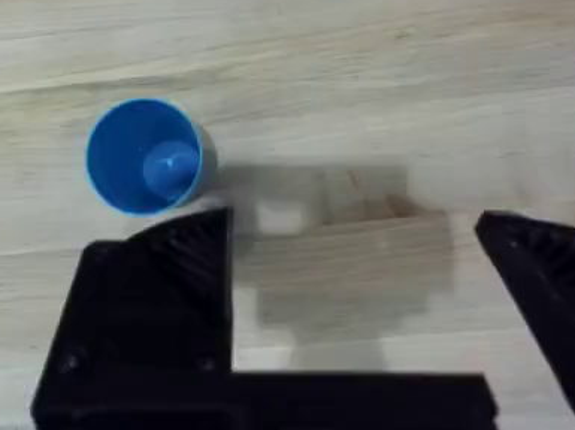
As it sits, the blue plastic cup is 3.8in tall.
